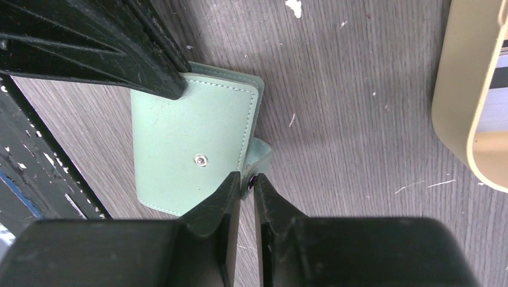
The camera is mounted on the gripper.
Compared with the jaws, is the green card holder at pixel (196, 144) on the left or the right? left
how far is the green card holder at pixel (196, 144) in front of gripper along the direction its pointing roughly 0.8 in
